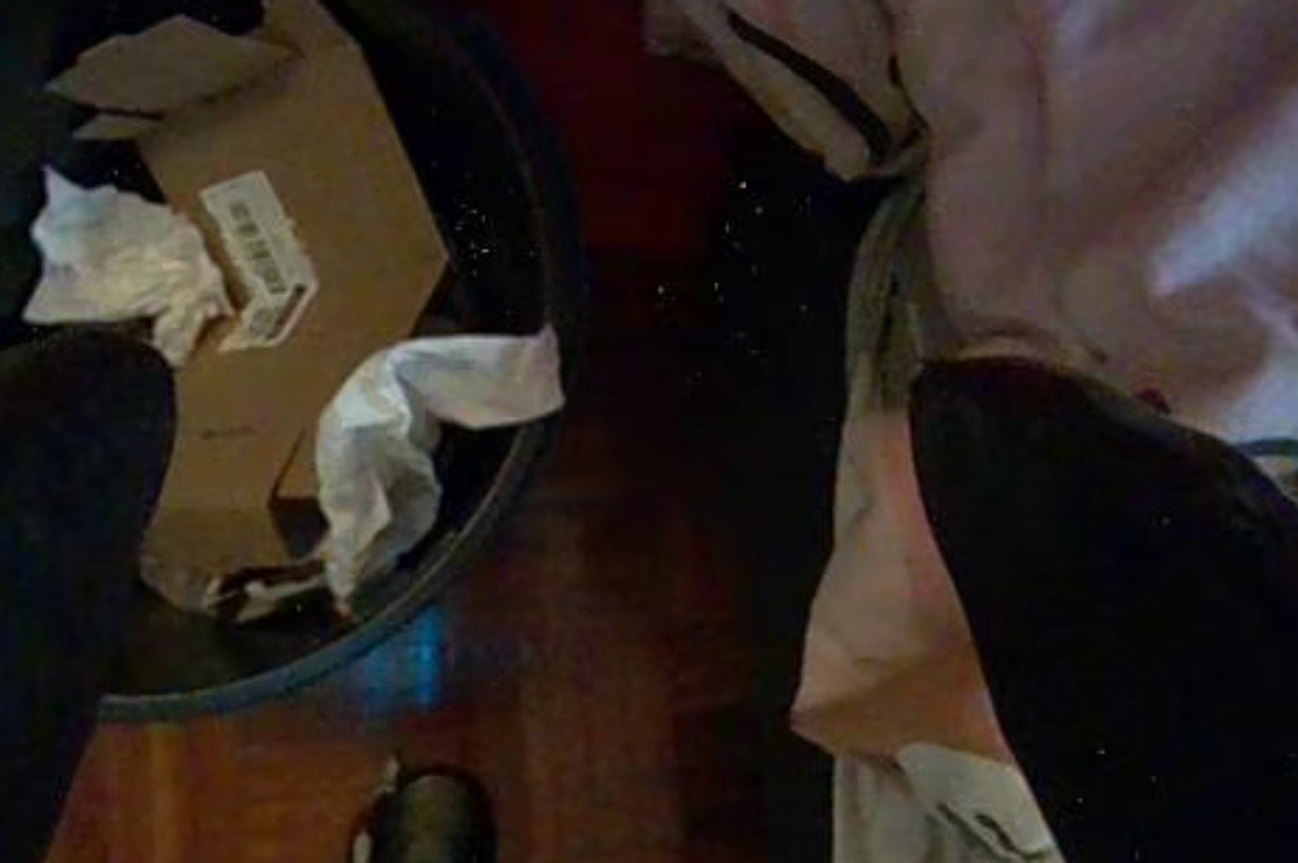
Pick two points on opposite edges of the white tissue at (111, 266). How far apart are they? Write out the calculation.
True span ≈ 8.8 cm
Edges: (35, 243), (228, 302)
Apparent span = sqrt((228 - 35)^2 + (302 - 243)^2) = 202 px
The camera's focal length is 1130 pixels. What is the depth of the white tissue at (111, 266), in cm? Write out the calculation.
Distance from the camera = focal length * true span / apparent span = 1130 * 8.8 / 202 = 49.2 cm
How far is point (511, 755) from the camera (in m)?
0.60
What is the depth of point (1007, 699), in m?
0.09
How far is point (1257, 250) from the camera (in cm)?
23.2
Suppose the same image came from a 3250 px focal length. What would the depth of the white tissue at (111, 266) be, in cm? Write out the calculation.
Distance from the camera = focal length * true span / apparent span = 3250 * 8.8 / 202 = 141.6 cm
